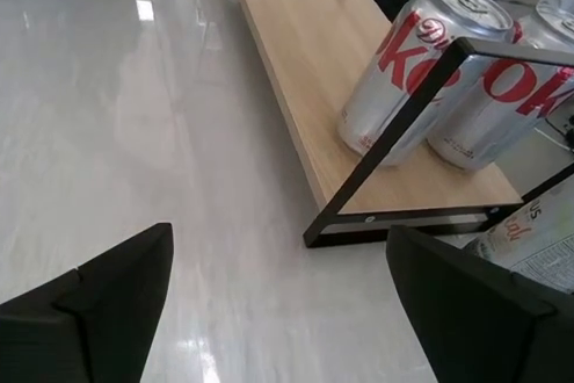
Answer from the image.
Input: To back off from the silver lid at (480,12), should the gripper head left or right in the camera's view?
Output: left
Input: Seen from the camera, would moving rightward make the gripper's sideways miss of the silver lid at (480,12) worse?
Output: no
